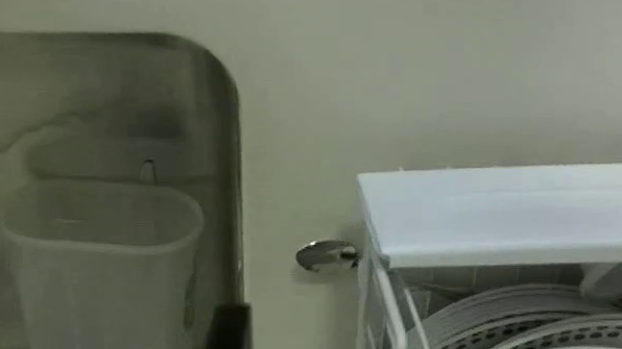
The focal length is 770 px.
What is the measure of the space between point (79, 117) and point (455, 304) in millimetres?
365

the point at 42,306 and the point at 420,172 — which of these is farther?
the point at 42,306

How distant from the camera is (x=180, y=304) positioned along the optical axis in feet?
2.250

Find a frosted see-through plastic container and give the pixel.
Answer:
(106, 307)

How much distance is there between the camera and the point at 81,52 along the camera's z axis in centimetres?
65.8

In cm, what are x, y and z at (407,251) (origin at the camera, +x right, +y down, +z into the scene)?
(5.5, 4.5, 43.8)

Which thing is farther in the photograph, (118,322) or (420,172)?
(118,322)

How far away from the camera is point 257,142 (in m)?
0.549

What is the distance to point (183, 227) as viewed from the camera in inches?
26.84

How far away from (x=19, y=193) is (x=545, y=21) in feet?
1.559

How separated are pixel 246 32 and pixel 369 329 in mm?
218

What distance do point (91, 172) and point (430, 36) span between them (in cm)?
35.0

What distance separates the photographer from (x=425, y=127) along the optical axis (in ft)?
1.814

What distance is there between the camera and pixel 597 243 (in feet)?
1.465

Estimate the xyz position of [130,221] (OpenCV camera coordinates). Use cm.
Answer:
(-16.1, 4.2, 68.2)

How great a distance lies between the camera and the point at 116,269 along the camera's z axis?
649 millimetres

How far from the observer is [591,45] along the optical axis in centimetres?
53.3

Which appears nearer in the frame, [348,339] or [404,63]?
[404,63]
